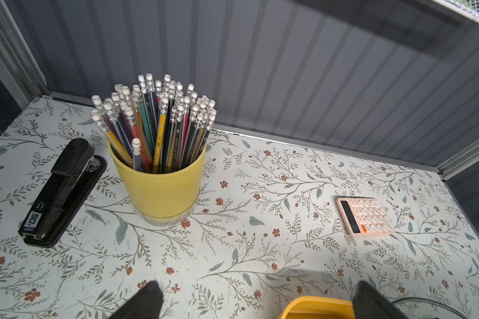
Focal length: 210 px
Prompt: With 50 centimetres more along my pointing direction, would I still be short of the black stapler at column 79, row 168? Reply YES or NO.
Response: NO

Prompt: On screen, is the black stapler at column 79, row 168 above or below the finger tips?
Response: above

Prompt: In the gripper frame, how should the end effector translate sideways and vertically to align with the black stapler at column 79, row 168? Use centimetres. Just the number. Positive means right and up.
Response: [-27.6, -5.0]

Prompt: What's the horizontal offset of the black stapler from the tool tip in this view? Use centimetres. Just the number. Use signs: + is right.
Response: -27.6

